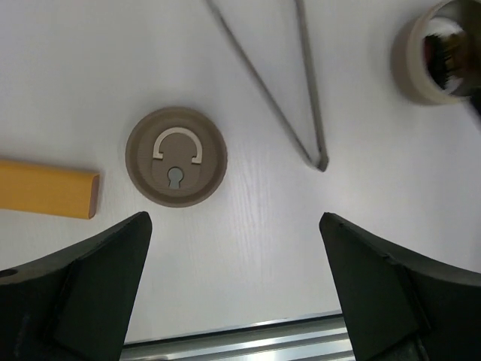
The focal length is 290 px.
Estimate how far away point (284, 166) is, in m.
0.37
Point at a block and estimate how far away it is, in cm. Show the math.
Pixel: (49, 188)
Edges: (44, 213), (50, 165)
Apparent span = sqrt((50 - 44)**2 + (213 - 165)**2) = 48 px
Real span ~ 5.2 cm
Depth = focal length * real span / apparent span = 290 * 5.2 / 48 = 31.4 cm
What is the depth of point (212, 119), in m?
0.35
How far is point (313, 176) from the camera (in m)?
0.38
